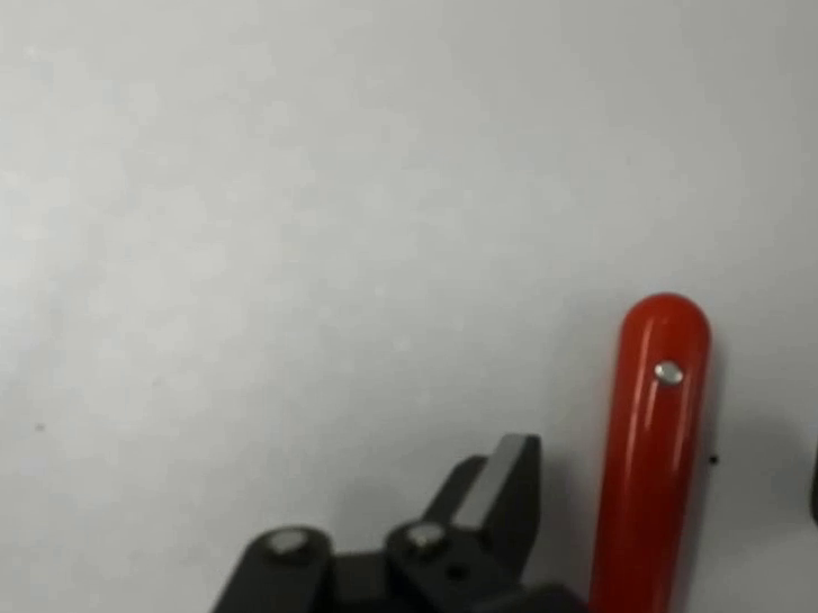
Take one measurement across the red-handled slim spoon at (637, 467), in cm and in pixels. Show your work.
Physical size ≈ 1.6 cm
Edge pixels: (605, 463), (691, 474)
Size in the image = sqrt((691 - 605)^2 + (474 - 463)^2) = 87 px
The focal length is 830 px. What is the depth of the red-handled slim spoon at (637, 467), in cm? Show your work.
Distance from the camera = focal length * physical size / size in the image = 830 * 1.6 / 87 = 15.3 cm
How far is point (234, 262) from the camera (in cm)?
16.8
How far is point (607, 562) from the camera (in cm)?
15.5
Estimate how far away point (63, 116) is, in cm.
16.9
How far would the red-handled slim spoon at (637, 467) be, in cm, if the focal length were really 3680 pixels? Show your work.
Distance from the camera = focal length * physical size / size in the image = 3680 * 1.6 / 87 = 67.7 cm
